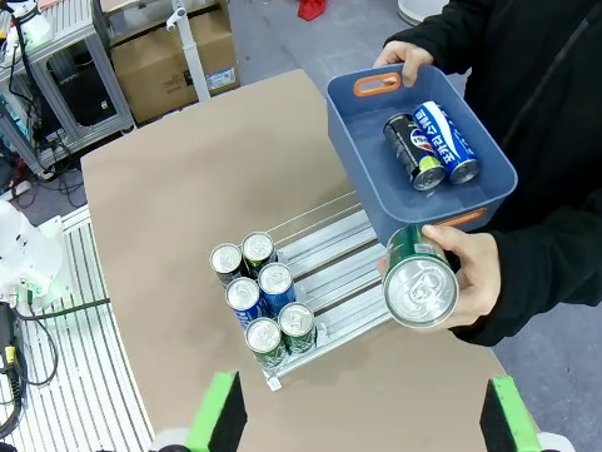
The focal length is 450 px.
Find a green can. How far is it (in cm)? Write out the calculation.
Pixel: (263, 333)
Opposite edges: (252, 351), (281, 334)
Apparent size = sqrt((281 - 252)^2 + (351 - 334)^2) = 34 px
Physical size: about 4.9 cm
Depth = focal length * physical size / apparent size = 450 * 4.9 / 34 = 64.9 cm
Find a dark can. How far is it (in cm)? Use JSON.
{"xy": [411, 145], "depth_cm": 62.4}
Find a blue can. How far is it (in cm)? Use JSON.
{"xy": [461, 162], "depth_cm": 60.9}
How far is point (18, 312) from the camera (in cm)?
86.1
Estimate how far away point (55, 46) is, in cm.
136.0
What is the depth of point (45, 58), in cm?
138.9
